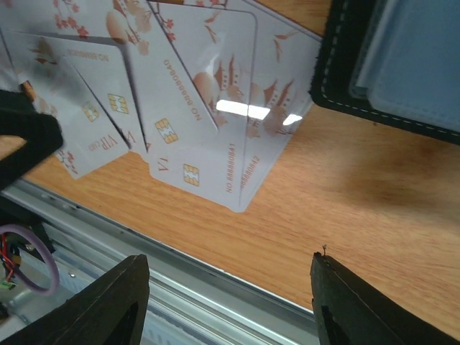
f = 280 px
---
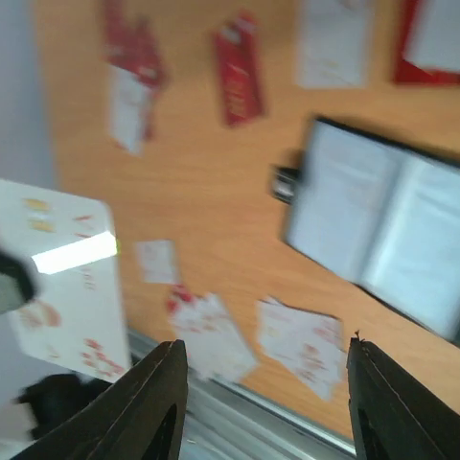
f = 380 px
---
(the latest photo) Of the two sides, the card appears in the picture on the right.
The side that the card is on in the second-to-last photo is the left.
